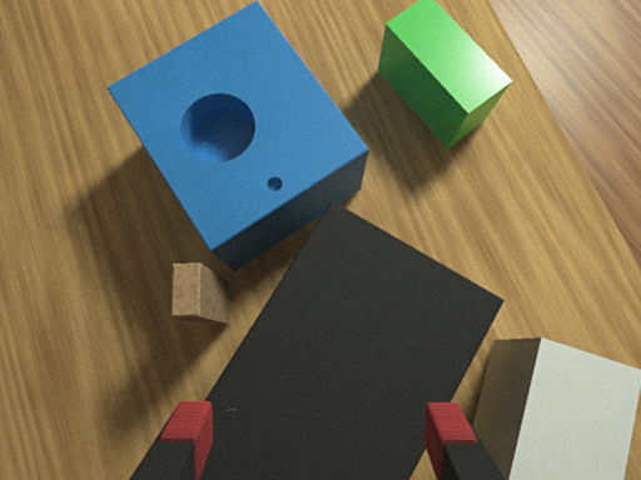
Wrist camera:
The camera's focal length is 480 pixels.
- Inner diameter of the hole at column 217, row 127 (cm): 2.9 centimeters
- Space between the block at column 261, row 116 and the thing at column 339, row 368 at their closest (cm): 1.2 centimeters
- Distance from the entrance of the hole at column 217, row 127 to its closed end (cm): 1.8 centimeters
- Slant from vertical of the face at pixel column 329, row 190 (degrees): 0 degrees
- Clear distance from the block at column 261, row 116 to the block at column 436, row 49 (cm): 4.4 centimeters
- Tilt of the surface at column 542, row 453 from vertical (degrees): 90 degrees
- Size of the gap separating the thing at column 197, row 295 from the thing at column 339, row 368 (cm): 1.8 centimeters
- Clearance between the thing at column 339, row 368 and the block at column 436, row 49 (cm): 6.8 centimeters
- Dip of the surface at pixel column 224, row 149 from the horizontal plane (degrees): 0 degrees
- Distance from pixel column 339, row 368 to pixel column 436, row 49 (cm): 14.0 centimeters
